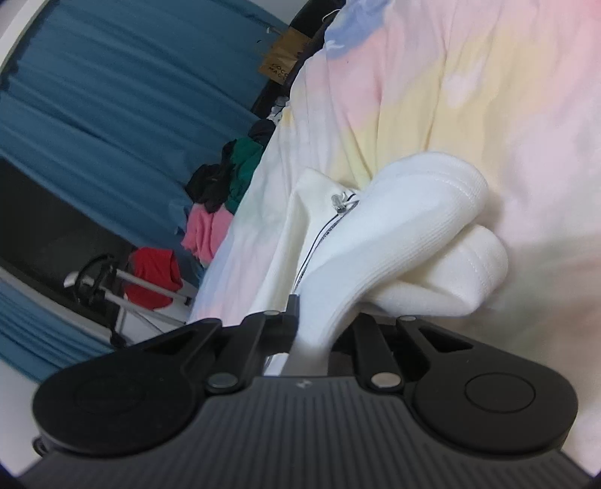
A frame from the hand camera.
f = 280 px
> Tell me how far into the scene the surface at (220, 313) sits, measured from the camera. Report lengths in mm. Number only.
424
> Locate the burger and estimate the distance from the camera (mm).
not in the image
